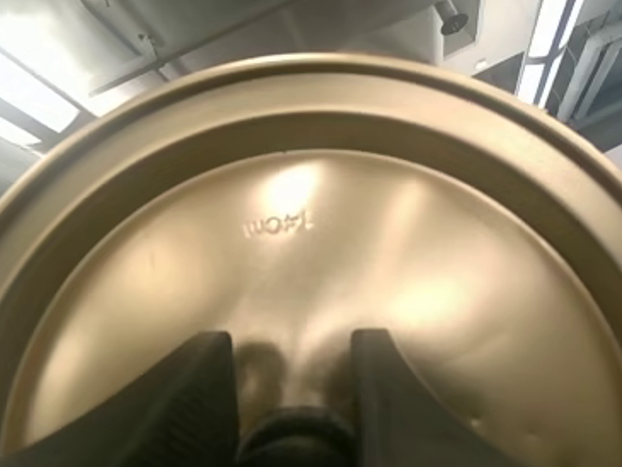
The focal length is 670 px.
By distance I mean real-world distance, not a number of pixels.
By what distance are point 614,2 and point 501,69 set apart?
674 millimetres

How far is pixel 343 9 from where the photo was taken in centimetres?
227.0

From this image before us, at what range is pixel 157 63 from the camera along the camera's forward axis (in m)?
2.210

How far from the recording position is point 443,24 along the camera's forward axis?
9.055 feet

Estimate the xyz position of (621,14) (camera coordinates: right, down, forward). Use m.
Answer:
(1.691, -1.197, 3.429)

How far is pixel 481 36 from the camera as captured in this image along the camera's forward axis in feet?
10.256

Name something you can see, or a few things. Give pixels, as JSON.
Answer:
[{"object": "lid", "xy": [329, 265]}]

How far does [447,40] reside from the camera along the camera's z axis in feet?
9.914

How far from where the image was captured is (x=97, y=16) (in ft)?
6.364

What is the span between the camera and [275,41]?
7.617ft

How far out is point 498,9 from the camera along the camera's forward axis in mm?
2937

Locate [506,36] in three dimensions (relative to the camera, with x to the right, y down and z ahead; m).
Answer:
(0.973, -0.979, 3.188)
